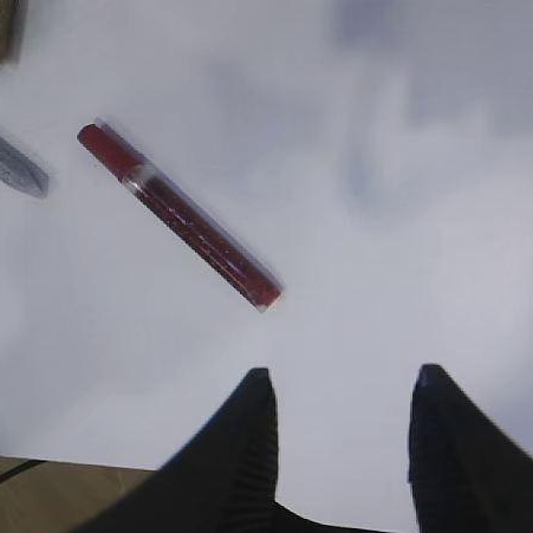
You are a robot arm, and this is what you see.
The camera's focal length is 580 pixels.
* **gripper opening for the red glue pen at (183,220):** 0.7 in
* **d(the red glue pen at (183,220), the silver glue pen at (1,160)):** 4.6 in
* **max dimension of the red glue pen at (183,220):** 5.2 in
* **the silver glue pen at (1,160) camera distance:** 12.6 in
